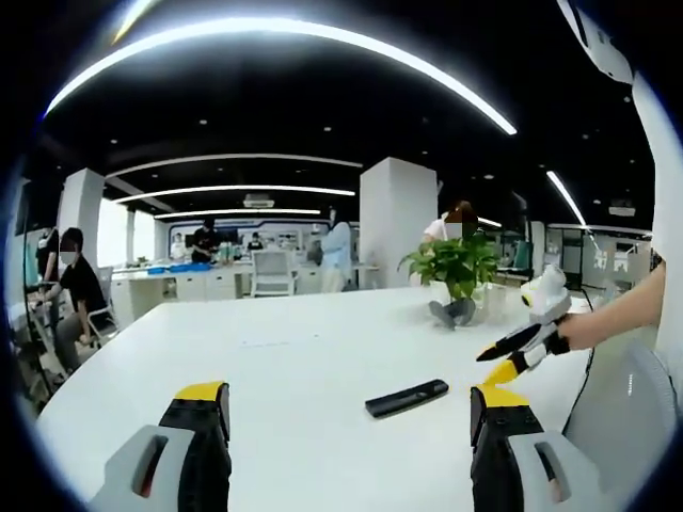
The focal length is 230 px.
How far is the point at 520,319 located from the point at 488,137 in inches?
102.12

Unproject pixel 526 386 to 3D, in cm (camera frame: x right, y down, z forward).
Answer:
(33.4, 21.7, 29.7)

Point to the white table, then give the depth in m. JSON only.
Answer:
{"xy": [288, 352], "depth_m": 0.507}

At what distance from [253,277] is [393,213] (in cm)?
197.5

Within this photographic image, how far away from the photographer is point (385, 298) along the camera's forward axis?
1117 mm

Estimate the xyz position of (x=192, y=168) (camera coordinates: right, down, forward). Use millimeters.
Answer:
(-2570, -1702, 2637)

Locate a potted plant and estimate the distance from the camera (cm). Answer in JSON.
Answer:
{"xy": [457, 264], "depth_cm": 70.9}

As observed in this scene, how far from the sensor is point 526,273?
1.40 meters

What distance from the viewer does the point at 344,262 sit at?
240.4 centimetres

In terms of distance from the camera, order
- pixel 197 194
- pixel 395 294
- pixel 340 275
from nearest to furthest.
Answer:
pixel 395 294, pixel 340 275, pixel 197 194

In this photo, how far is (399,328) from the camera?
694 mm

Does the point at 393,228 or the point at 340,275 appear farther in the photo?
the point at 393,228

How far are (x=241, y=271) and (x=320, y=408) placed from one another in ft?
7.67

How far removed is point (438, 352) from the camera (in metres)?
0.51

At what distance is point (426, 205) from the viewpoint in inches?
123.78

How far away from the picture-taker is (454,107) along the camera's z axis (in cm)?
166.9

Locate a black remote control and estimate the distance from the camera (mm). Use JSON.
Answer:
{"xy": [407, 398], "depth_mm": 314}

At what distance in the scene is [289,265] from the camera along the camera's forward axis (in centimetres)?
230.6

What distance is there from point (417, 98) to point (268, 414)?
2.48 m

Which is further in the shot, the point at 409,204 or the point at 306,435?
the point at 409,204
